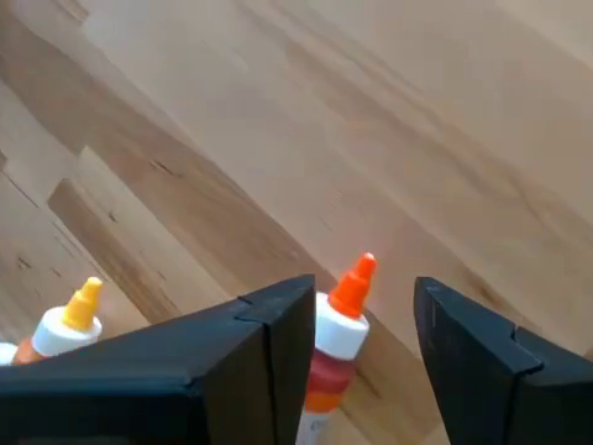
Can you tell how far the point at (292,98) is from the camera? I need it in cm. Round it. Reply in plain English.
From the lens, the point at (292,98) is about 19 cm away.
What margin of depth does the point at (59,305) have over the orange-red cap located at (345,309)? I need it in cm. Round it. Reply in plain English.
The difference in camera distance, the point at (59,305) minus the orange-red cap located at (345,309), is 8 cm.
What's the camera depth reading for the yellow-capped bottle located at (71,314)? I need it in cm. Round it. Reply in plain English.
The distance from the camera to the yellow-capped bottle located at (71,314) is 21 cm.
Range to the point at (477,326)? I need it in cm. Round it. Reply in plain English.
From where the picture was taken, the point at (477,326) is about 7 cm away.
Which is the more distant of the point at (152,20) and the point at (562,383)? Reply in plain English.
Of the point at (152,20) and the point at (562,383), the camera is farther from the point at (152,20).
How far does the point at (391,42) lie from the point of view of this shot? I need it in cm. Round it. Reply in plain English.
The point at (391,42) is at a depth of 18 cm.
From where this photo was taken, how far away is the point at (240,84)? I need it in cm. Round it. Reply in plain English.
The camera sees the point at (240,84) at a depth of 21 cm.
